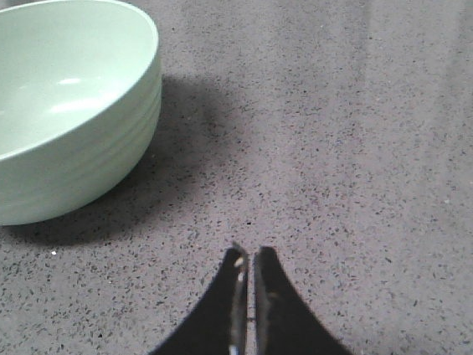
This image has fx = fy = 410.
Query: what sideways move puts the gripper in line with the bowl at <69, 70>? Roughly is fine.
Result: 0.15 m to the left
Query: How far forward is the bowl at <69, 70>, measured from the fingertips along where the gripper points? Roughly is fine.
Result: around 0.26 m
